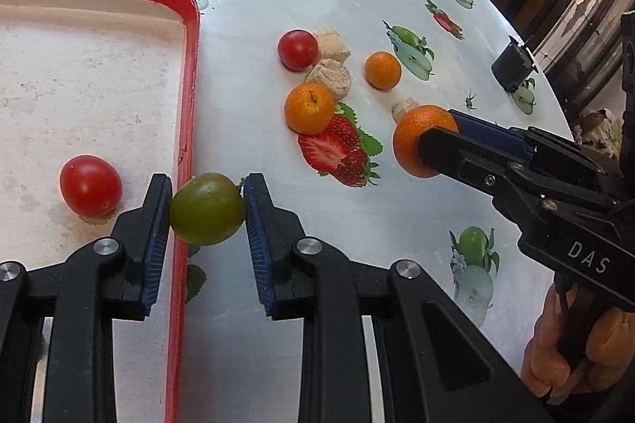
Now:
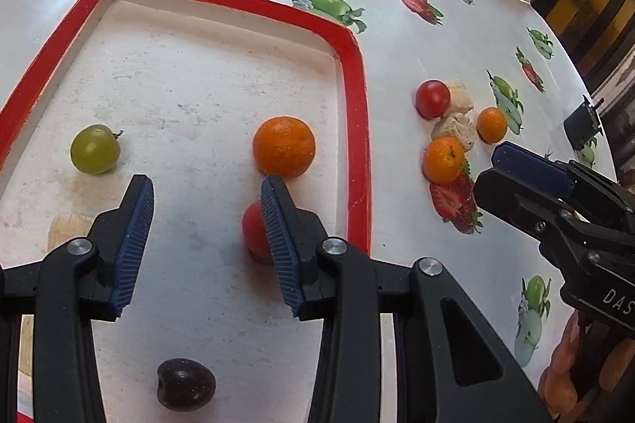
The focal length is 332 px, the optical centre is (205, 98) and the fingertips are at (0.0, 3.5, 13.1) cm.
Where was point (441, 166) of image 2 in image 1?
[302, 114]
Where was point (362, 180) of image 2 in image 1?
[187, 132]
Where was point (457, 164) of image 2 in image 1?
[324, 111]
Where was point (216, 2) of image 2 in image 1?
out of view
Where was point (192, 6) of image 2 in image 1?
out of view
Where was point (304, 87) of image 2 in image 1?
[144, 54]
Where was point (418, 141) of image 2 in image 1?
[281, 93]
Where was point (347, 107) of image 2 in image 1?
[185, 66]
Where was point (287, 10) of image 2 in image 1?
out of view
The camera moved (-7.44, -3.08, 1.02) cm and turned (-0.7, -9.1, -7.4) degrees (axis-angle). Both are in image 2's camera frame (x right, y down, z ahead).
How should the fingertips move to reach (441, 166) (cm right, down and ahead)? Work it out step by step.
In image 1: (302, 114)
Lens distortion: too large to triangulate
Depth by eye ≈ 18.9 cm
Right of the camera ≈ 16.7 cm
Down from the camera ≈ 4.9 cm
Offset = (right, down, depth) - fingertips = (16.7, 4.9, 18.9) - (0.0, 3.5, 13.1) = (16.7, 1.4, 5.8) cm
If I closed now, would that point be between the fingertips? no
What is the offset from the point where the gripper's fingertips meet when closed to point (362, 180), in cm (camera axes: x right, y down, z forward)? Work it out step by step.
In image 1: (187, 132)
Lens distortion: too large to triangulate
Depth by eye ≈ 17.2 cm
Right of the camera ≈ 9.1 cm
Down from the camera ≈ 4.8 cm
Offset = (right, down, depth) - fingertips = (9.1, 4.8, 17.2) - (0.0, 3.5, 13.1) = (9.1, 1.3, 4.1) cm
If I closed now, would that point be between the fingertips? no
